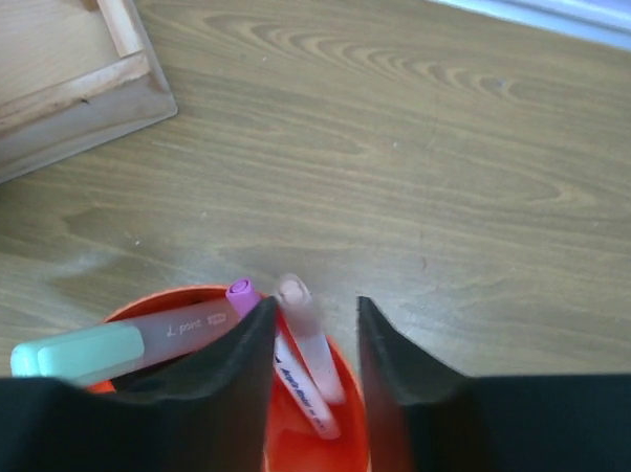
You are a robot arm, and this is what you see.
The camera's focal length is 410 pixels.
Looking through the camera, the orange organiser near (343, 459) is about 19.8 centimetres away.
The orange organiser near (343, 459) is positioned to the gripper's right.
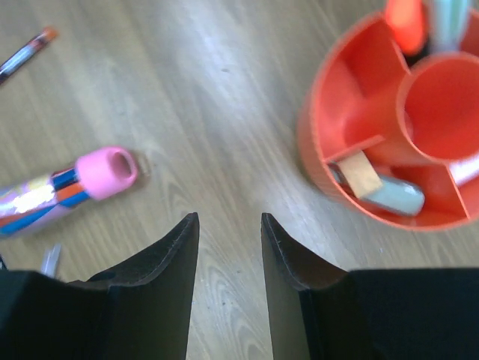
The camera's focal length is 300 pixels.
Looking through the camera, the rainbow-labelled pink tube near (105, 172) is about 24.8 centimetres away.
The rainbow-labelled pink tube near (105, 172) is positioned to the gripper's left.
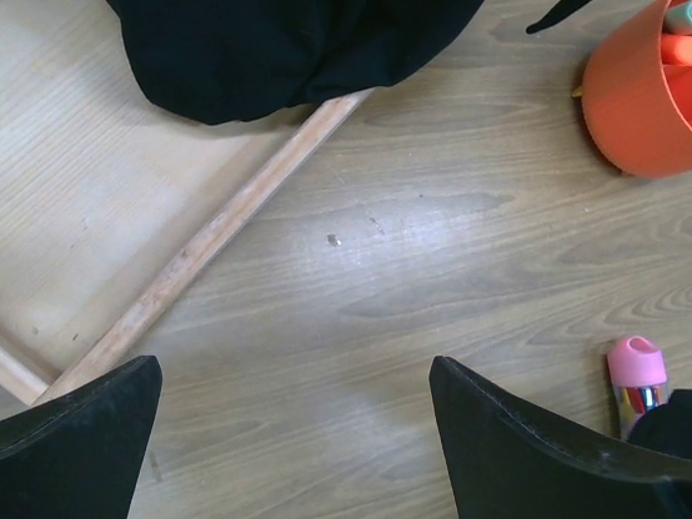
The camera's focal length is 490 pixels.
Looking through the camera, the green highlighter near (681, 24) is about 35.8 centimetres away.
The green highlighter near (681, 24) is positioned to the gripper's right.
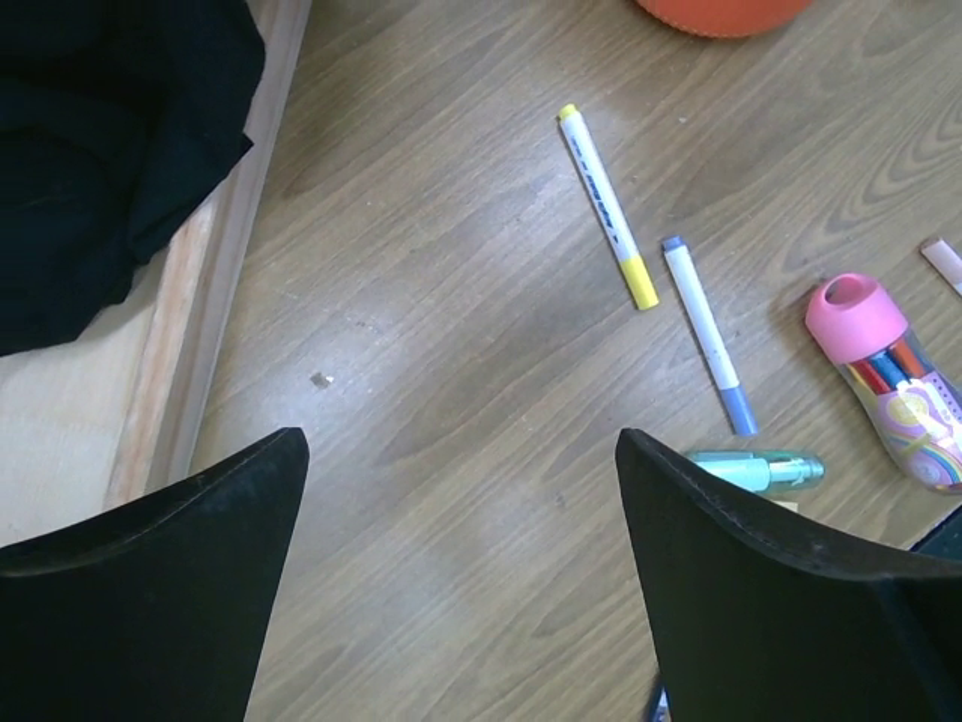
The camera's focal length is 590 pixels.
Looking through the camera, the green highlighter near (759, 473) is about 33.5 centimetres away.
The green highlighter near (759, 473) is positioned to the gripper's right.
